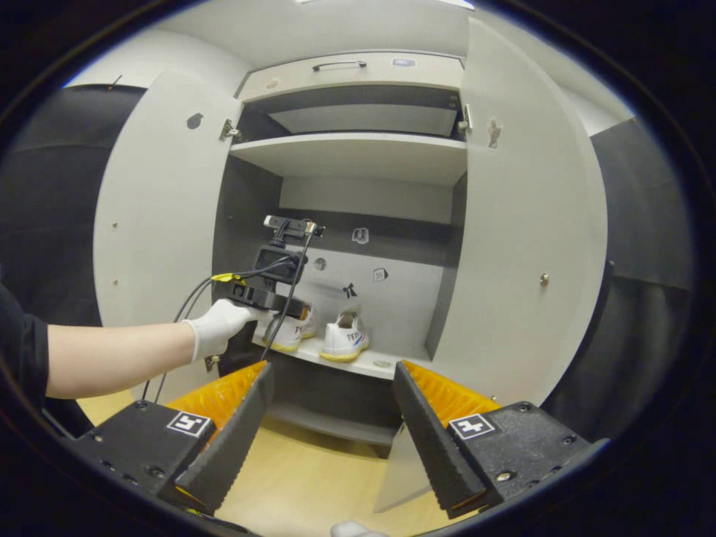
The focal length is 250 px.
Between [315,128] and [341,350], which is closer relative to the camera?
[341,350]

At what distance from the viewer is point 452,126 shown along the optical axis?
1.544 ft

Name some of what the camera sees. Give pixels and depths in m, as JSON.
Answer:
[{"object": "shoe cabinet", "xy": [368, 156], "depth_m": 0.442}]

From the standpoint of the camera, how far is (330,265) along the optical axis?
0.666 metres

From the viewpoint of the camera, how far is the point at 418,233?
2.002ft

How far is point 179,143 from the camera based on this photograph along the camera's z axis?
27.6 cm

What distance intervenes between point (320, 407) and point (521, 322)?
51.6cm

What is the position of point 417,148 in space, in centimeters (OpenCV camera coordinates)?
(11.0, -23.8, 36.3)

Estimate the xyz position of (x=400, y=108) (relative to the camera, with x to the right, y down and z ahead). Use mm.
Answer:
(110, -415, 424)

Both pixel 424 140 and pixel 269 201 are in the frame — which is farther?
pixel 269 201

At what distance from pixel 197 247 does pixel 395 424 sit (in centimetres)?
61.6

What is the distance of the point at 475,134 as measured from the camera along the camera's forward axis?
0.256m

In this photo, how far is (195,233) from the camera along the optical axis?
38.1cm

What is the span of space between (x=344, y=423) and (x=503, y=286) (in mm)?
473

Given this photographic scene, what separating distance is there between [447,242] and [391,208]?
0.593 ft

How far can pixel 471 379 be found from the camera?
0.623ft

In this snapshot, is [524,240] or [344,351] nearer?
[524,240]

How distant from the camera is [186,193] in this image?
33.4cm
